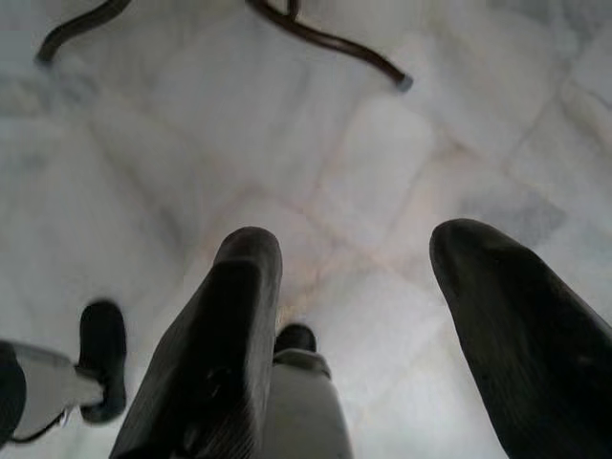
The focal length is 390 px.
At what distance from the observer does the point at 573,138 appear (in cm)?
66.7

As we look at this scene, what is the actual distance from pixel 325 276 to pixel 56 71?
582 mm

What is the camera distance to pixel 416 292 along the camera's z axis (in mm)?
644

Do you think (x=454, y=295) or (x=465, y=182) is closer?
(x=454, y=295)

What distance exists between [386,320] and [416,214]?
7.27 inches

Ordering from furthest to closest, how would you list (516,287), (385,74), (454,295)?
(385,74) → (454,295) → (516,287)

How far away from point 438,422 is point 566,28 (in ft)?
2.364

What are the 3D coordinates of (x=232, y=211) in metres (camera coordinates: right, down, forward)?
(-0.123, -0.028, 0.650)

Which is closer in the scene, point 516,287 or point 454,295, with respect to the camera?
point 516,287

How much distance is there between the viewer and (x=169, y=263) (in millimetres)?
644

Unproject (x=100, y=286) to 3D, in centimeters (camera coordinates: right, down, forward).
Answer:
(-34.2, 9.6, 64.1)

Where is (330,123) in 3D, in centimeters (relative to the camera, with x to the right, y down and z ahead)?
(4.1, -17.9, 65.9)

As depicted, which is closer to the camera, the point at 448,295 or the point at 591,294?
the point at 448,295

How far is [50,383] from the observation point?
1.354 ft

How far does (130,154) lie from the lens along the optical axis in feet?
2.141

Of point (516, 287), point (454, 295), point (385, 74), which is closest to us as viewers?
point (516, 287)

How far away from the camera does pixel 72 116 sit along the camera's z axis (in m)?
0.656

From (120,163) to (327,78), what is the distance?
380mm

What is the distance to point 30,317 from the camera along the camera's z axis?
2.096 ft

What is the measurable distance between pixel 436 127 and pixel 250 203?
0.345m

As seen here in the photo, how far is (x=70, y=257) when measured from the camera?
643 millimetres

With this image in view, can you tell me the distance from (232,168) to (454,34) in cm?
45.4

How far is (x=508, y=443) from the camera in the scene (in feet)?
0.225
